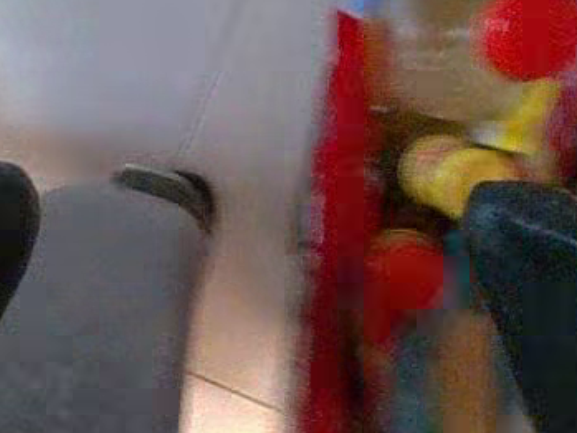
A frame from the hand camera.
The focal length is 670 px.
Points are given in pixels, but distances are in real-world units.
Going straight from point x=305, y=2 to point x=238, y=78 covers 87 millimetres.
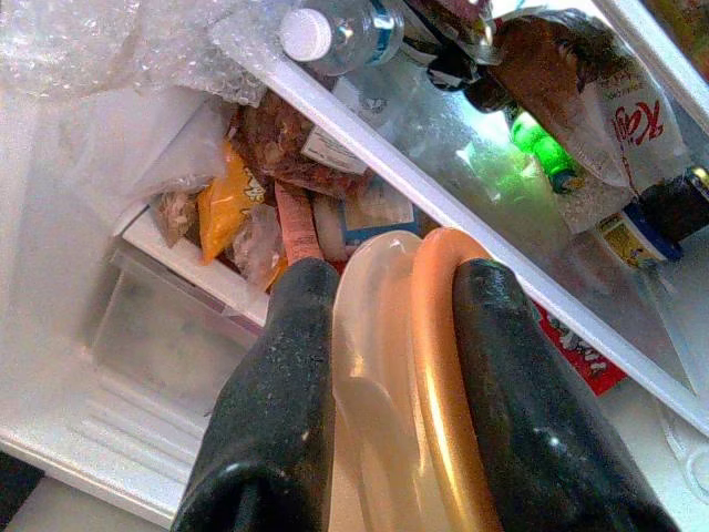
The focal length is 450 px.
Going straight from point x=180, y=407 to point x=102, y=40 covers 516 millimetres.
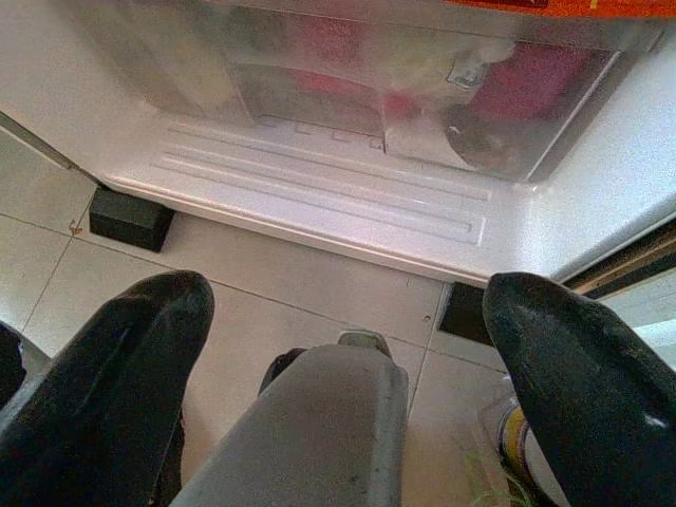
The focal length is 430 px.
Going straight from point x=157, y=172 to point x=221, y=123 covers 110 millimetres.
